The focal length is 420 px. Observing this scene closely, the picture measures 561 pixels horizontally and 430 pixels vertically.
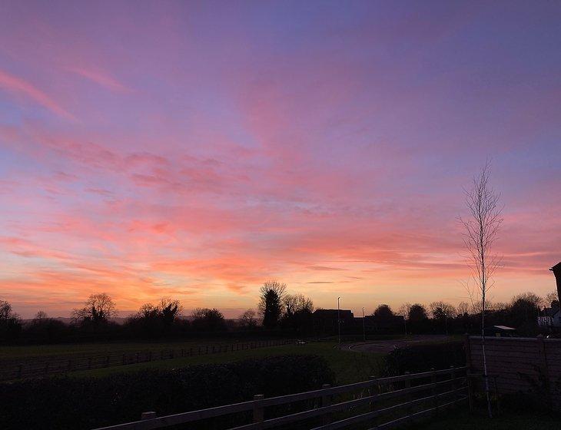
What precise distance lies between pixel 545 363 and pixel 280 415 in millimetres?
8047

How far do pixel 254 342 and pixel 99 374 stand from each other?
4946 cm

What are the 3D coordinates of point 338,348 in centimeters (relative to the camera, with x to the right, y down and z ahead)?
(788, 1821, 5662)

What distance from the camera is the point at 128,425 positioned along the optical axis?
4.56 meters

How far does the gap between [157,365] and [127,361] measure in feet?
20.5

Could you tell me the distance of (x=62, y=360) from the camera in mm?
40500

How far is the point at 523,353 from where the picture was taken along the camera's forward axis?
505 inches

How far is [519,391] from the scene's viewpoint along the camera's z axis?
39.9ft

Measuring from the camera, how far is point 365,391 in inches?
609

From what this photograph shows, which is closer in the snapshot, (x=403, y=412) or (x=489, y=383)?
(x=403, y=412)

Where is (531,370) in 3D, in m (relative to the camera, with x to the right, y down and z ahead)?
(7.53, 4.67, 12.52)

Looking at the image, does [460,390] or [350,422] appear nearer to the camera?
[350,422]

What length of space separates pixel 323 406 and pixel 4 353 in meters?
69.7

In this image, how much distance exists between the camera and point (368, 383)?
9023 mm

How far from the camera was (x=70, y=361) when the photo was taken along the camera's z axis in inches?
1435

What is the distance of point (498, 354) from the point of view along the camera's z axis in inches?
531

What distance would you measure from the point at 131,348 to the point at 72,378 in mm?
67926

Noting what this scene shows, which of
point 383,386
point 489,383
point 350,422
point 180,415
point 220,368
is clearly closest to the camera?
point 180,415

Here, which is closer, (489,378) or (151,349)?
(489,378)

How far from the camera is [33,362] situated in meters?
36.2

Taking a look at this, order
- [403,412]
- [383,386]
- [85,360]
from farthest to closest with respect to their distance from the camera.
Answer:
[85,360] > [383,386] > [403,412]

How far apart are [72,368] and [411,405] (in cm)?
3447

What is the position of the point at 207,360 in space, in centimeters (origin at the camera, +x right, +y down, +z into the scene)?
(-768, 1540, 4409)
